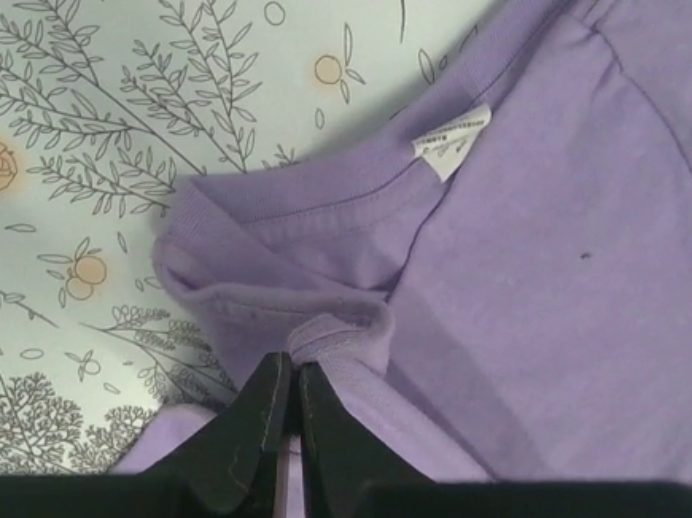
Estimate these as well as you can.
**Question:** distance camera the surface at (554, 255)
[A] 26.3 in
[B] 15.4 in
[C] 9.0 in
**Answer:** [C] 9.0 in

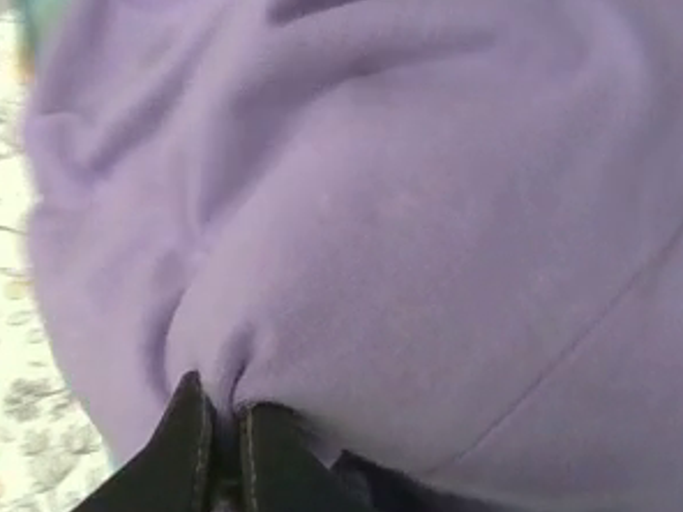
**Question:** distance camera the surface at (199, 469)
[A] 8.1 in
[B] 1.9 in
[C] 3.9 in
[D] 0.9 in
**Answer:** [C] 3.9 in

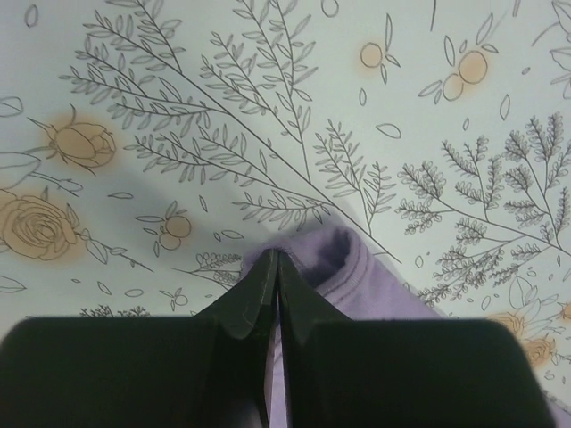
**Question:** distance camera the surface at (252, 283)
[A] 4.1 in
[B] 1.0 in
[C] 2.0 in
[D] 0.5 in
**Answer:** [A] 4.1 in

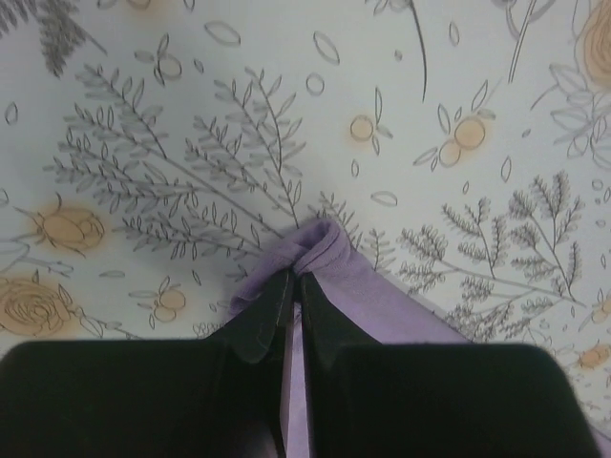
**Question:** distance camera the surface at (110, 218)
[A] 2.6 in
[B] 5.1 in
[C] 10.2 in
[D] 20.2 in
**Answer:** [B] 5.1 in

